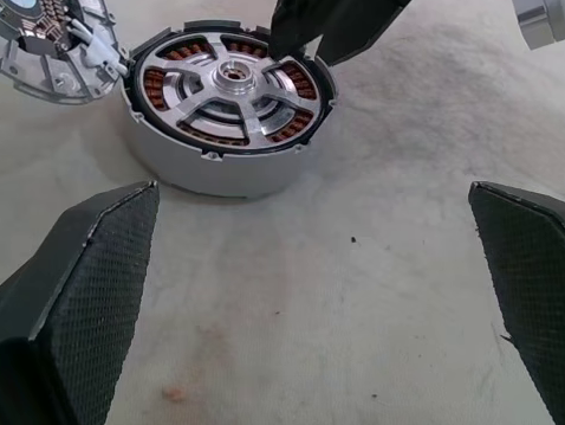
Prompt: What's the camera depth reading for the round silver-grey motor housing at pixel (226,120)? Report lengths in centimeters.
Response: 20.6

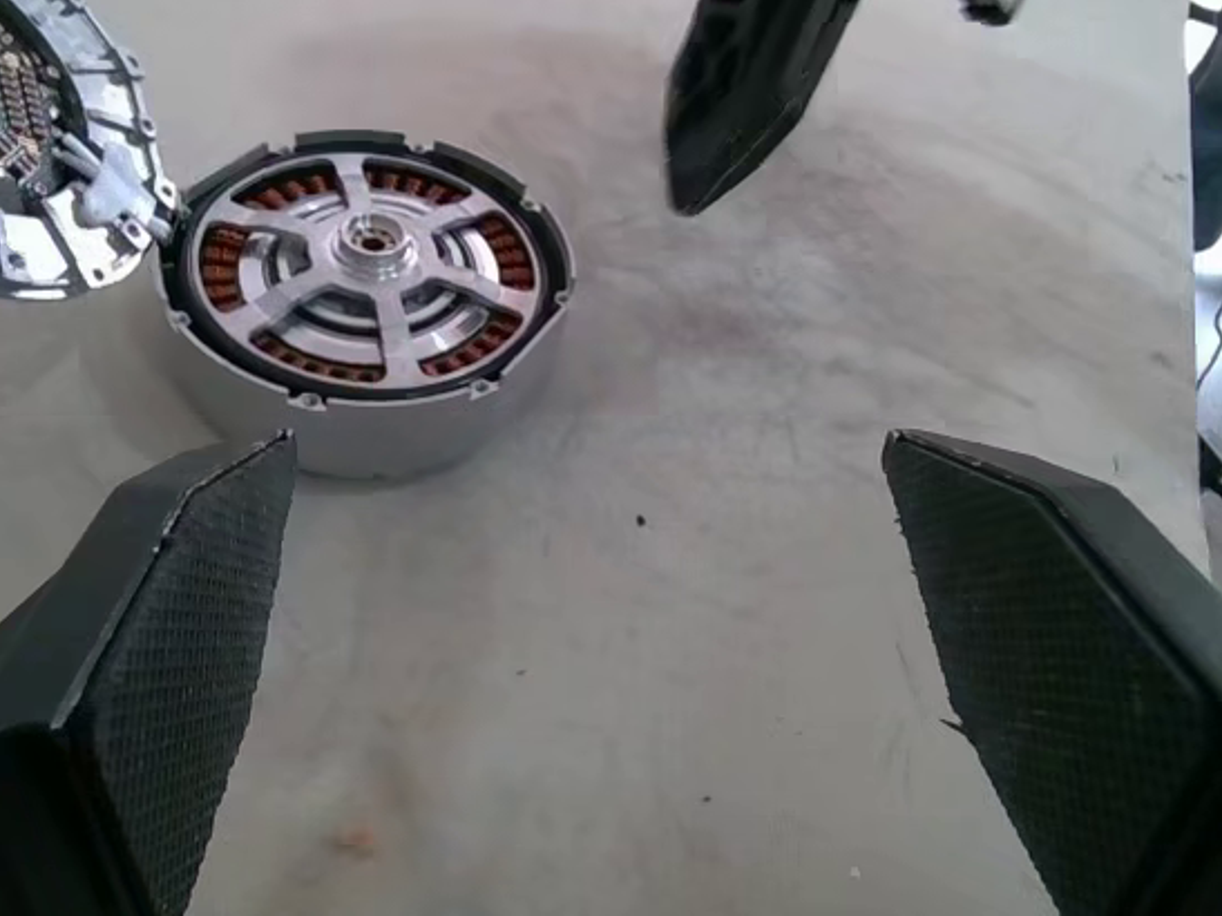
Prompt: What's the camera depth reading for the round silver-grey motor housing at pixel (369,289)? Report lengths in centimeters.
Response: 20.9

